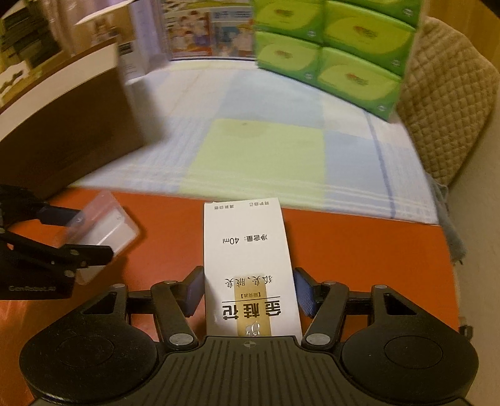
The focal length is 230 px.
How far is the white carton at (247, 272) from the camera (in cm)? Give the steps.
Actual size ≈ 5.0 cm
Edges: (205, 275), (291, 269)
Size in the image = √((291 − 205)² + (275 − 269)²) = 86 px
Distance = focal length × actual size / size in the image = 230 × 5.0 / 86 = 13.4 cm
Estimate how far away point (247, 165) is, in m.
0.25
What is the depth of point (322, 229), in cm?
20.9
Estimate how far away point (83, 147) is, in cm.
22.4
